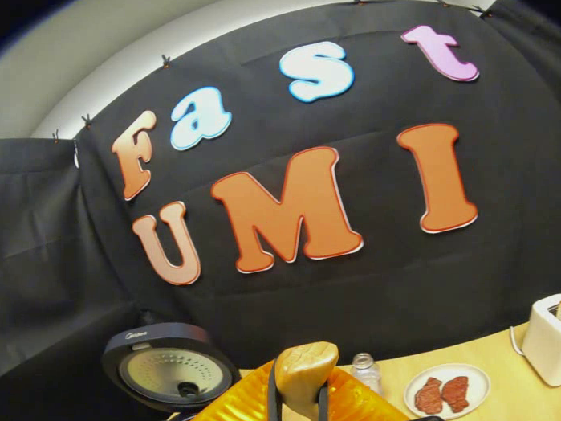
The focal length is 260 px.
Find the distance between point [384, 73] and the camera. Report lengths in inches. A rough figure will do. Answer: 22 inches
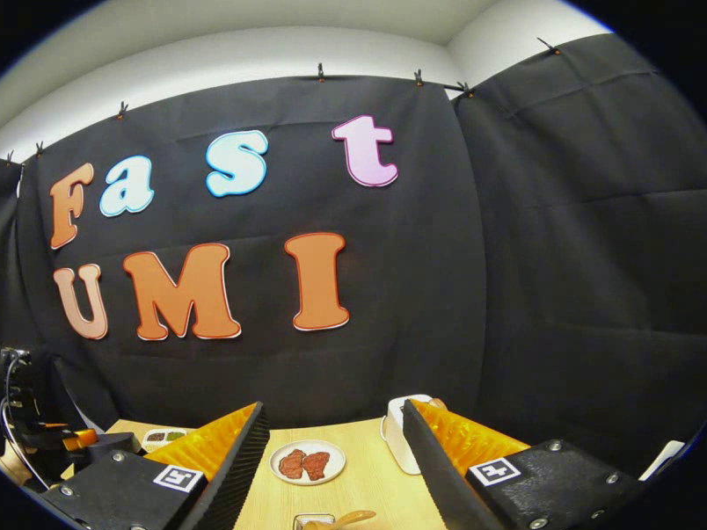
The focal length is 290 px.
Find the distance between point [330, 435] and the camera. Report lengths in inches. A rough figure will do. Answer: 28 inches
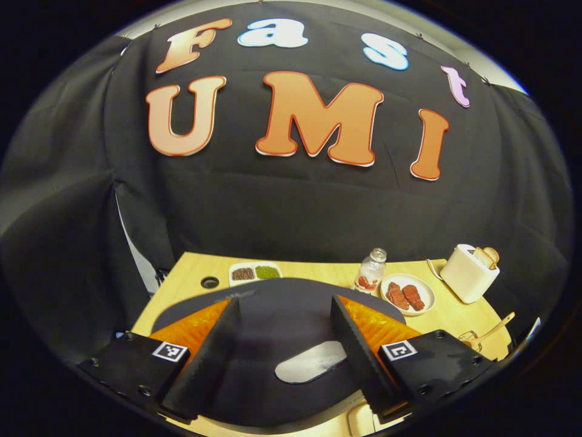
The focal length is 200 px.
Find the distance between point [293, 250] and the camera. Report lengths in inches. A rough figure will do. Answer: 26 inches
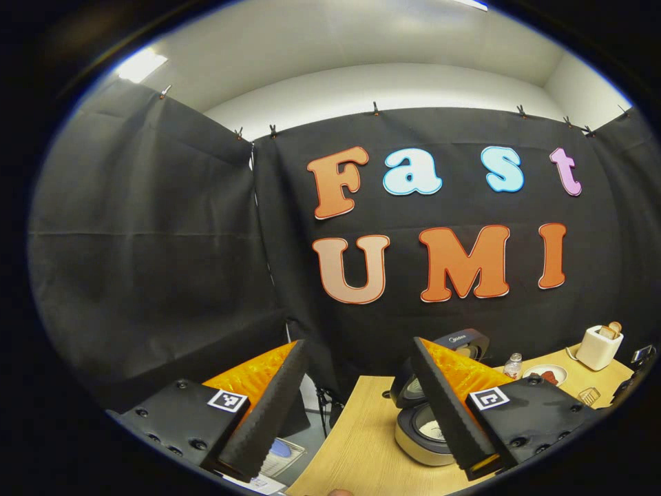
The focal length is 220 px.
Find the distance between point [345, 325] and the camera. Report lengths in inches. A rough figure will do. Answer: 34 inches
